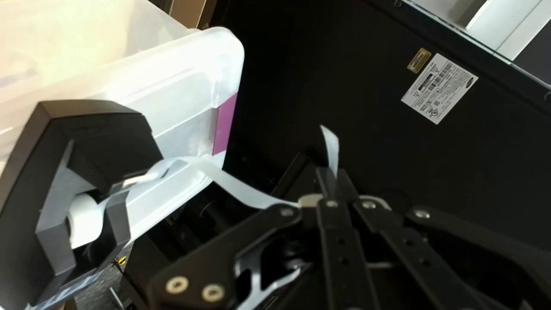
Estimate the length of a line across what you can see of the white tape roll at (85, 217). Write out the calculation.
Real size ≈ 2.2 cm
Edges: (68, 219), (102, 223)
Size in the image = √((102 − 68)² + (223 − 219)²) = 34 px
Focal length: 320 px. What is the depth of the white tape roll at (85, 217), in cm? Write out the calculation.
Depth = focal length × real size ÷ size in the image = 320 × 2.2 ÷ 34 = 20.7 cm
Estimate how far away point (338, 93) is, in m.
0.606
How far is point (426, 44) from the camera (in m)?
0.504
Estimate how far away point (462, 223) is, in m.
0.114
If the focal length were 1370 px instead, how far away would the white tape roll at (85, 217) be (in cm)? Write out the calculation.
Depth = focal length × real size ÷ size in the image = 1370 × 2.2 ÷ 34 = 88.6 cm
